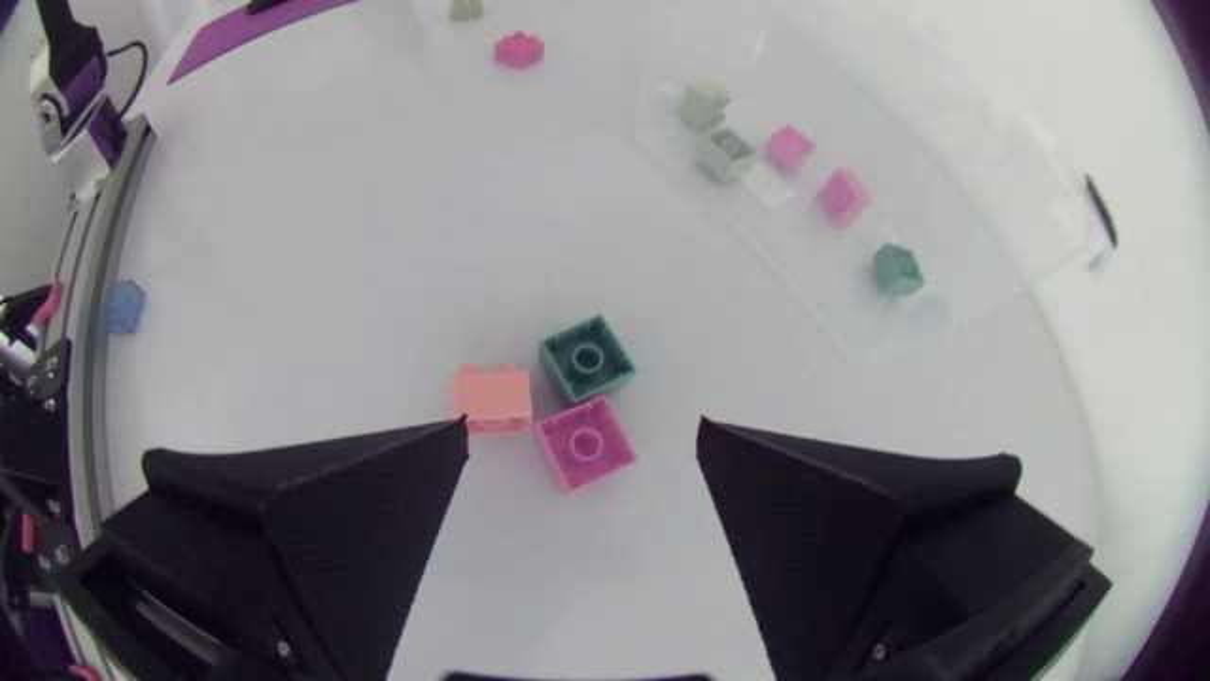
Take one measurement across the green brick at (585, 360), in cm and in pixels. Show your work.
Physical span: about 3.2 cm
Opposite edges: (569, 327), (601, 391)
Span in pixels = sqrt((601 - 569)^2 + (391 - 327)^2) = 72 px
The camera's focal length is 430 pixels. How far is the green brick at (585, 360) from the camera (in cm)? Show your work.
Depth = focal length * physical span / span in pixels = 430 * 3.2 / 72 = 19.1 cm
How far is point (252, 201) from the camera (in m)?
0.22
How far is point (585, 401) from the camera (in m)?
0.18
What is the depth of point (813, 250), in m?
0.27
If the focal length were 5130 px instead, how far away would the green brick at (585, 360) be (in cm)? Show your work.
Depth = focal length * physical span / span in pixels = 5130 * 3.2 / 72 = 228.0 cm
